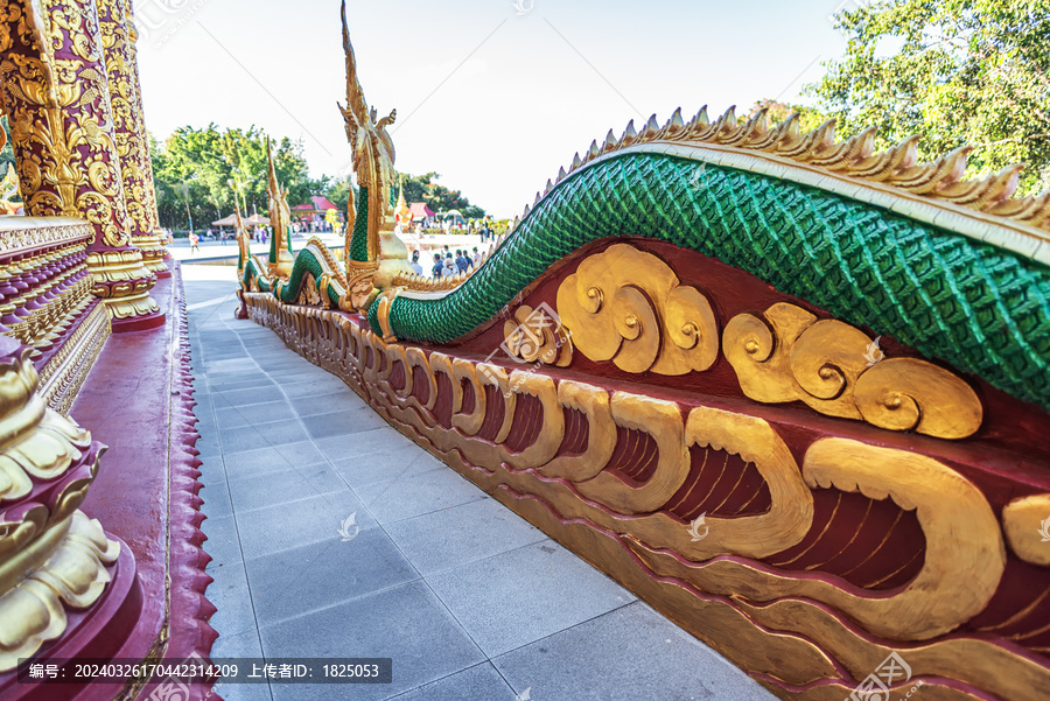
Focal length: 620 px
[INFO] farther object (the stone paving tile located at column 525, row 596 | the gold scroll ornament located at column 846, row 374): the stone paving tile
